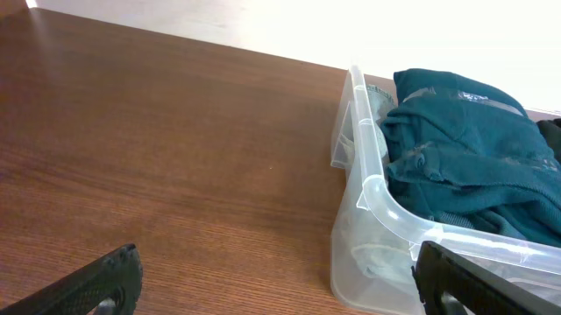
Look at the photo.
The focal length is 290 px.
### How far is point (11, 183) from where the picture was taken?
26.9 cm

### Is the camera more than 20 cm away from point (540, 87)? Yes or no?
yes

### Quick one: point (63, 34) or point (517, 165), which is farther out from the camera?
point (63, 34)

### Point (494, 64) — depth?
54.9 cm

